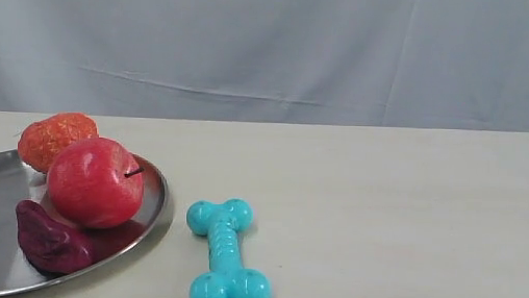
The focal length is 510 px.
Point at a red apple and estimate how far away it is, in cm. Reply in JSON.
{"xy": [94, 176], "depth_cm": 43.3}
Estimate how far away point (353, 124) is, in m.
1.077
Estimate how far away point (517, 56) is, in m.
0.973
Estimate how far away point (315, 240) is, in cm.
45.9
